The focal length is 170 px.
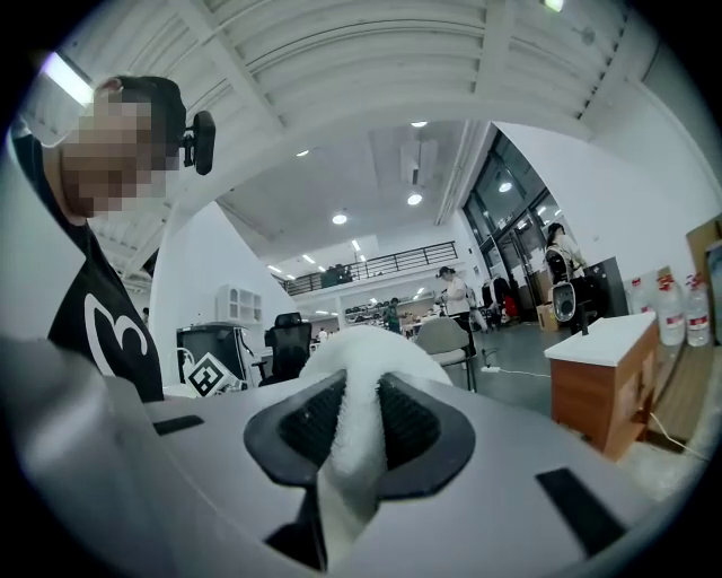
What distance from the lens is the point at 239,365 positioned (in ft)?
4.63

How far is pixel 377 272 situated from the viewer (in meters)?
7.00

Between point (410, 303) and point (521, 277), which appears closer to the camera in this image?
point (521, 277)

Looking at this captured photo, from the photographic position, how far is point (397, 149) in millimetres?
4274

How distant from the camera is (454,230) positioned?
6.38 metres

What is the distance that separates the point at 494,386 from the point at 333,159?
5999mm

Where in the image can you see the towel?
(361, 374)

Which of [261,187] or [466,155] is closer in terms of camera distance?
[466,155]

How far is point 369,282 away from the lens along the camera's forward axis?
678.6cm

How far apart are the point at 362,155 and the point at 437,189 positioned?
3.19 meters

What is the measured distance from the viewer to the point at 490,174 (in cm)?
370.0

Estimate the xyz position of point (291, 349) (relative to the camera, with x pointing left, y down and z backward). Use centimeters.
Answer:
(83.3, 72.6, -181.9)

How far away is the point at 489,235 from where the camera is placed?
4.63m

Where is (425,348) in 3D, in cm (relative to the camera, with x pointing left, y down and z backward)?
(-49.5, 48.8, -126.1)

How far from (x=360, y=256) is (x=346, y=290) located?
1.65 m

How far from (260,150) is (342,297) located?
240.99 inches

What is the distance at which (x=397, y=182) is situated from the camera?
5.48 metres

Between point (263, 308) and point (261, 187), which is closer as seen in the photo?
point (263, 308)
